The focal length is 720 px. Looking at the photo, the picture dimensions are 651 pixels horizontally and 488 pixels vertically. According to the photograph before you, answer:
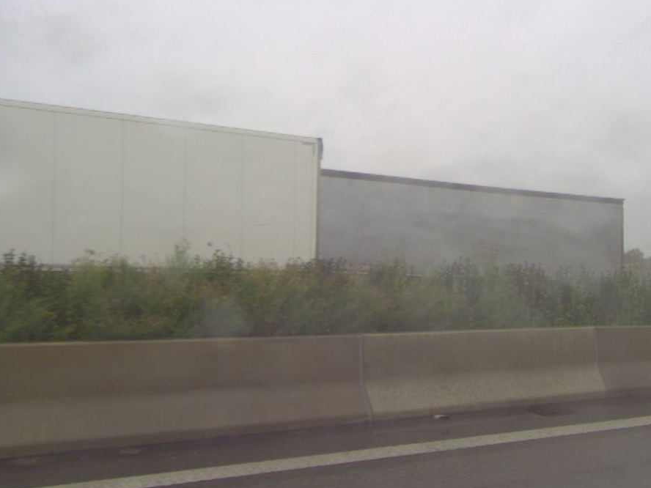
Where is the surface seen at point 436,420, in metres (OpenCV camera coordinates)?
(1.20, 1.83, 7.70)

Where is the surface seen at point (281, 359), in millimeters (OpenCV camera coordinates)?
(-418, 1062, 6880)

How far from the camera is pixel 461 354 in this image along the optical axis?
25.8ft

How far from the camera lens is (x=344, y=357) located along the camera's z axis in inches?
284

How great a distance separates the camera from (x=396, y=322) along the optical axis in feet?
25.7

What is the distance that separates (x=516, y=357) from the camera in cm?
844

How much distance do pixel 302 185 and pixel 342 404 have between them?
8.71 meters

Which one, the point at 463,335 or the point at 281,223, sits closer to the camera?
the point at 463,335

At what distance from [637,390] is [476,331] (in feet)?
8.40

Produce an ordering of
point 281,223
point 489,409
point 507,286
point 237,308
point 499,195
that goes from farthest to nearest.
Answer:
point 499,195 > point 281,223 > point 507,286 > point 489,409 > point 237,308

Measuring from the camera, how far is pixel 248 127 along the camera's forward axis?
14.9m

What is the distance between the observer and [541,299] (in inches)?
365

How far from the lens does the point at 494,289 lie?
349 inches

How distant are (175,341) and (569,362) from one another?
4.95 m

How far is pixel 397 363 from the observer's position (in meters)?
7.53

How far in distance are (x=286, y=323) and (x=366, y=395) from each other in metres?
1.08

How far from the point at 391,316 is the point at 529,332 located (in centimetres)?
191

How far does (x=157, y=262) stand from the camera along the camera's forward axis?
46.0ft

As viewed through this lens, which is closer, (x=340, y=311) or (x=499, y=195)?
(x=340, y=311)

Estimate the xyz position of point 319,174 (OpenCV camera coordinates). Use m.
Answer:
(-0.13, -1.45, 15.72)

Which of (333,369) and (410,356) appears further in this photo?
(410,356)

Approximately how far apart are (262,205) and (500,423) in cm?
819

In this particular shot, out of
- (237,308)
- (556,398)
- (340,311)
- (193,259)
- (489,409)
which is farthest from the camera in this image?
(193,259)
